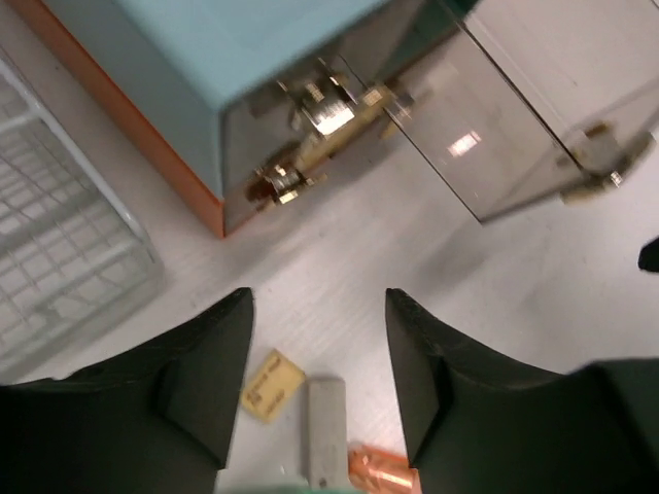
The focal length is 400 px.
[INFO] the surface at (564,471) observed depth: 4 cm.
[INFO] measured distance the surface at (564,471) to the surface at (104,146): 25 cm.
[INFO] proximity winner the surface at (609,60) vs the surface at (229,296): The surface at (229,296).
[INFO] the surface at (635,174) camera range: 32 cm.
